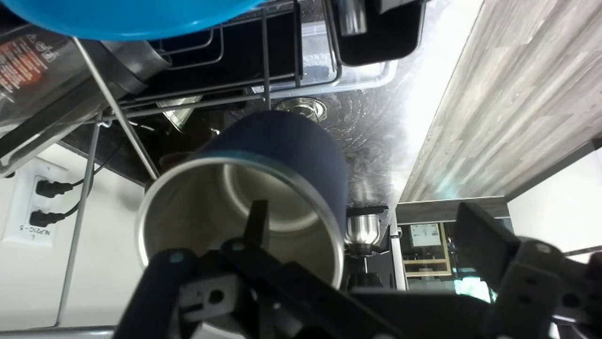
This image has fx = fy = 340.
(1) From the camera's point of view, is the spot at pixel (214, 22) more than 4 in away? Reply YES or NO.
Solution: YES.
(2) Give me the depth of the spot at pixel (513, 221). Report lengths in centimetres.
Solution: 472.0
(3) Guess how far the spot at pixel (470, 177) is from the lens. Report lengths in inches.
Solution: 159.4
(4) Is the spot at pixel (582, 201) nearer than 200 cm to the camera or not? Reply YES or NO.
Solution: NO.
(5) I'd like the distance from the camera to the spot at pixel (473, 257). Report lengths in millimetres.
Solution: 145
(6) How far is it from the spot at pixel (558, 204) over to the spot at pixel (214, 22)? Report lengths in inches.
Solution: 176.9
